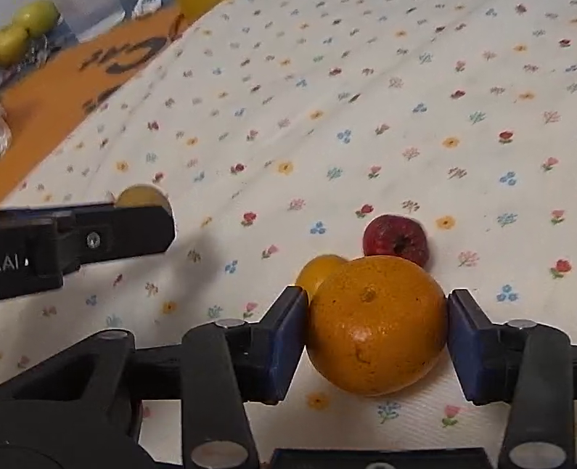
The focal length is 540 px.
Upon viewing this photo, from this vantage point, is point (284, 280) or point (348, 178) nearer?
point (284, 280)

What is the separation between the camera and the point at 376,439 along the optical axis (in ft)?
0.531

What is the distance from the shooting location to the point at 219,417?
2.78 inches

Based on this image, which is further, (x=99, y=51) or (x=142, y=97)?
(x=99, y=51)

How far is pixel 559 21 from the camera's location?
0.282m

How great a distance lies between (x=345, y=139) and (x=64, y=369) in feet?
0.683

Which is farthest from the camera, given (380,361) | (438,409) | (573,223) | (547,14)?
(547,14)

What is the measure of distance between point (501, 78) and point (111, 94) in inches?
12.97

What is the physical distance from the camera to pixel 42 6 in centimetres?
72.4

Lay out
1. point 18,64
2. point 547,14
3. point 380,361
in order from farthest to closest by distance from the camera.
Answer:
point 18,64 > point 547,14 > point 380,361

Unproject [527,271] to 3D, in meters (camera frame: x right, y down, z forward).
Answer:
(0.084, 0.014, 0.179)

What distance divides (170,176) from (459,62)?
17.7cm

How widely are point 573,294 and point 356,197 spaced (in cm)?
10.7

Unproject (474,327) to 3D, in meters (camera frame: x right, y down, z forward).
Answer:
(0.038, 0.020, 0.108)

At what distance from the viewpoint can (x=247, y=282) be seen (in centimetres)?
22.8

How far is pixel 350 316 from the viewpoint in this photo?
0.132m

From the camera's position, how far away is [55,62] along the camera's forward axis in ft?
2.005

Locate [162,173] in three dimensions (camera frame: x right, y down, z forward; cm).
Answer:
(-7.5, -3.5, 31.5)

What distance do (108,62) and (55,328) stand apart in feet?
1.146

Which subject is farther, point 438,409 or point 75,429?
point 438,409

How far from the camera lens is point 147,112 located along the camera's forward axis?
13.58 inches

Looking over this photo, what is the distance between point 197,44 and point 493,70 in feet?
0.747

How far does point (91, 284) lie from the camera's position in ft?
0.877
